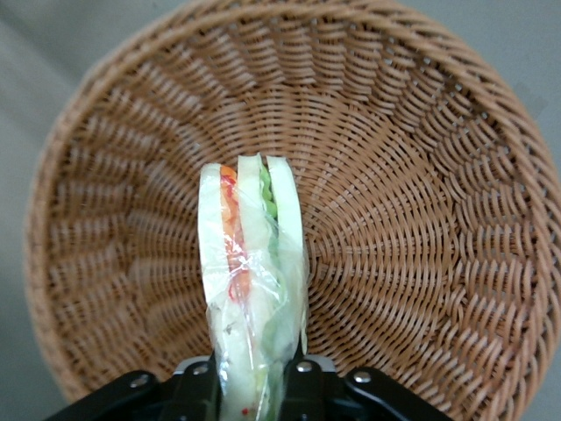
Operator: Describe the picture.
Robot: A black gripper holds a plastic-wrapped sandwich over a round brown woven basket on a grey surface.
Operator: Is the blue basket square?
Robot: No, it's brown and round.
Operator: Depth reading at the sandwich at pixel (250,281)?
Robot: 134 mm
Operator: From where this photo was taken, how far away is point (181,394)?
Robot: 101 mm
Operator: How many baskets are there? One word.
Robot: One
